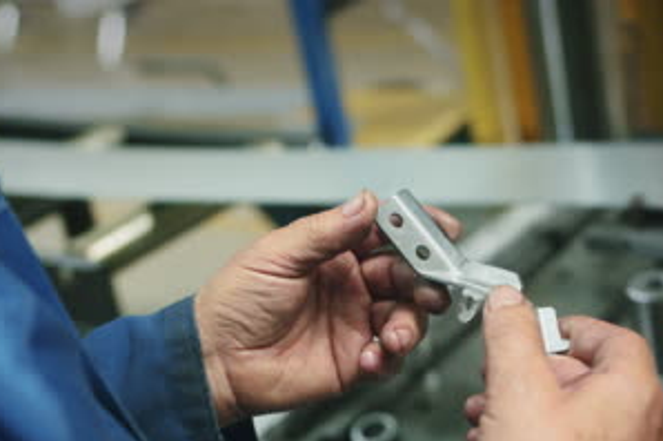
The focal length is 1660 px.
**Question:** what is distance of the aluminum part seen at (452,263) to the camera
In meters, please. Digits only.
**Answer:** 0.960

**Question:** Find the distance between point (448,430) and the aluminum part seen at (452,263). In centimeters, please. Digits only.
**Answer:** 31.8

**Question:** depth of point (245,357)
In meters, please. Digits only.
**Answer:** 1.071

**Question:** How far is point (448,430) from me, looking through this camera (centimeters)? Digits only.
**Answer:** 125.4

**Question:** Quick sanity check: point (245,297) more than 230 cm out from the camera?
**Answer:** no

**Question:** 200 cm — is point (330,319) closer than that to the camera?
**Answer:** yes

